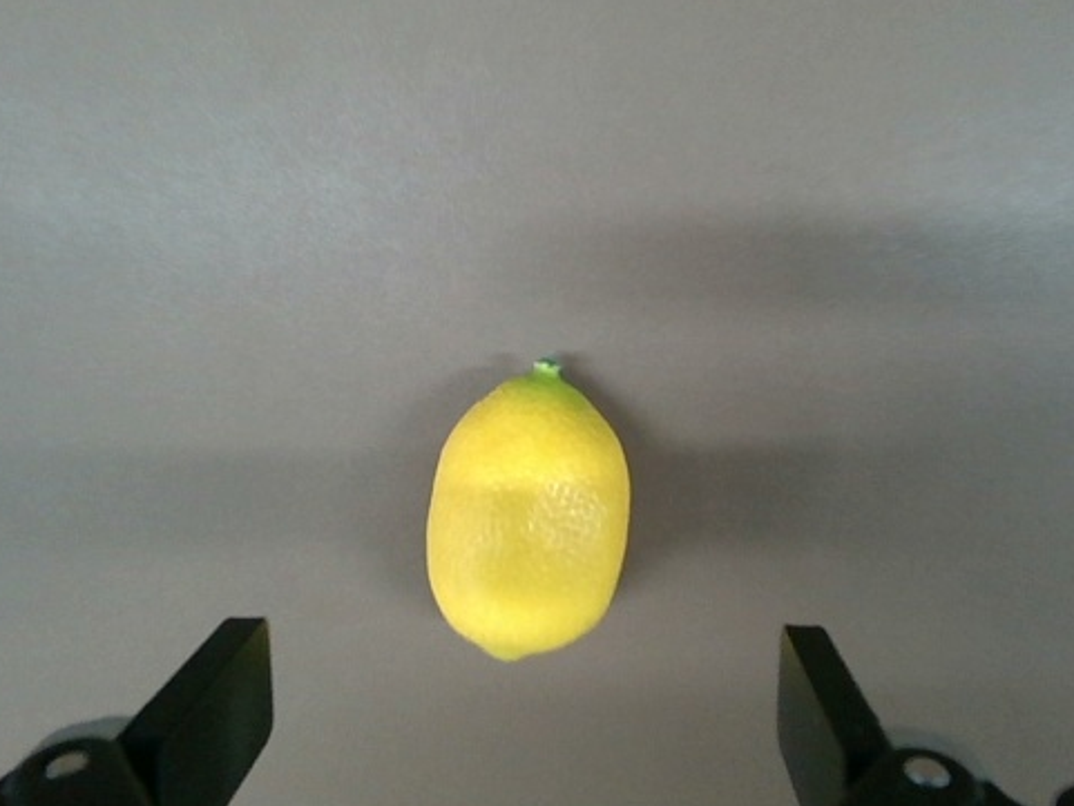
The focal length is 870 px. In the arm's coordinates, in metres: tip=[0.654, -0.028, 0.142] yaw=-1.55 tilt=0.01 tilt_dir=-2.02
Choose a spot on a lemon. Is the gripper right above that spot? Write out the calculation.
Lemon: pixel (525, 532)
Spot straight below the gripper: (541, 531)
Gap right in the image ~ -0.004 m
Gap up in the image ~ 0.000 m
Image right, in the arm's axes = (cos(yaw), sin(yaw)) = (cos(-1.55), sin(-1.55)) = (0.021, -1.000)
Image up, in the arm's axes = (-sin(yaw), cos(yaw)) = (1.000, 0.021)
Move = gap right * image right + gap up * image up = -0.004 * (0.021, -1.000) + 0.000 * (1.000, 0.021) = (0.000, 0.004) m
Goal = tip + move = (0.654, -0.028) + (0.000, 0.004) = (0.654, -0.024) m
Distance to move = sqrt(0.000**2 + 0.004**2) = 0.004 m
Lined up (within 0.02 m)? 0.004 < 0.02, so yes
